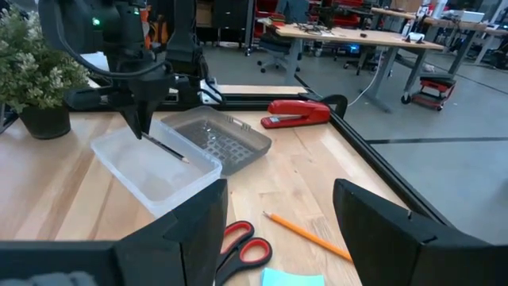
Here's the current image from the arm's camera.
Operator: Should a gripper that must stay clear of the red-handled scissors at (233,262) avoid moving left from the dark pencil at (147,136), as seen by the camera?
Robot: no
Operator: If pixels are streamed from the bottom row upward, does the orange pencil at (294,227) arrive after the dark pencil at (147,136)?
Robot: no
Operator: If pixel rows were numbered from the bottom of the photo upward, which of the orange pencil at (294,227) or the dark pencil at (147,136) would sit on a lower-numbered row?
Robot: the orange pencil
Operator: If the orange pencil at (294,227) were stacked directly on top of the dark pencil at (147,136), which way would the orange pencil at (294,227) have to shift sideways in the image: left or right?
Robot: left
